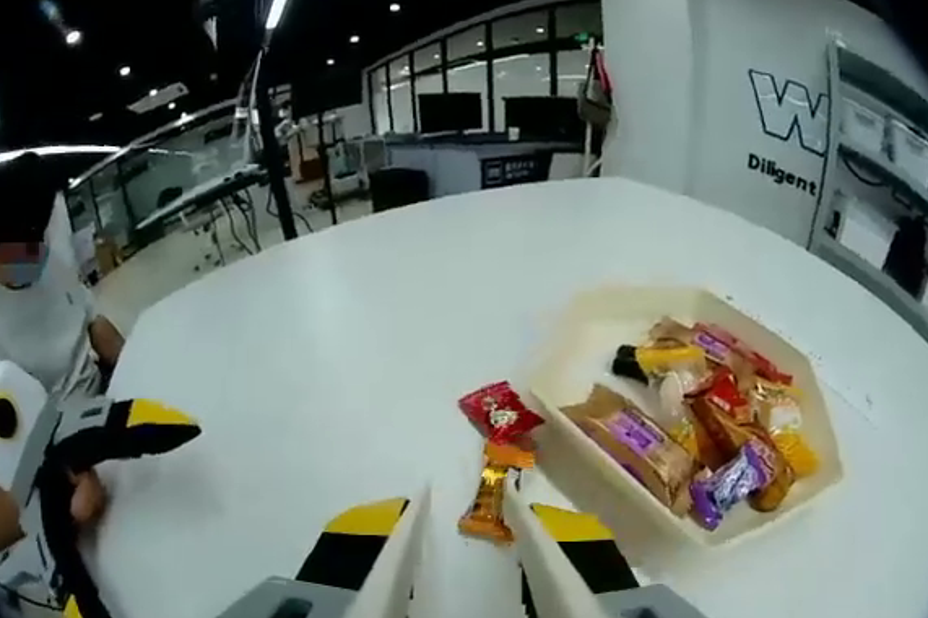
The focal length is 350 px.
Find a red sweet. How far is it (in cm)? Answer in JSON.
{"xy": [494, 407], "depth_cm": 18.5}
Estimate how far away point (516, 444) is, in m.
0.17
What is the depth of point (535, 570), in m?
0.07
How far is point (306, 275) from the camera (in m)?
0.37
